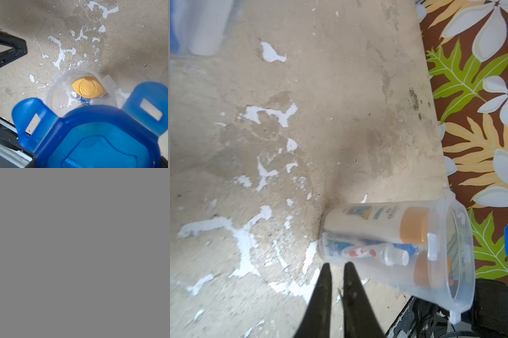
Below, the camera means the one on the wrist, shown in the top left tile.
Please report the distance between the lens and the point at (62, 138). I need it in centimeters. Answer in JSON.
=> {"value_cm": 8.0}
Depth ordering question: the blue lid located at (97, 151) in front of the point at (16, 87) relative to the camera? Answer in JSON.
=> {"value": true}
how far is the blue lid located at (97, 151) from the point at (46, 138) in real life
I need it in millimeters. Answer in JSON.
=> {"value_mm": 34}
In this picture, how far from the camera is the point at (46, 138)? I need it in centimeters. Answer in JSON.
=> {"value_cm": 8.2}
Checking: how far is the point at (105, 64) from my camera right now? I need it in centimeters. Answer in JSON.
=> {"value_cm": 26.1}
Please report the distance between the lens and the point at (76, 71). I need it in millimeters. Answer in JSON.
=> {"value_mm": 280}
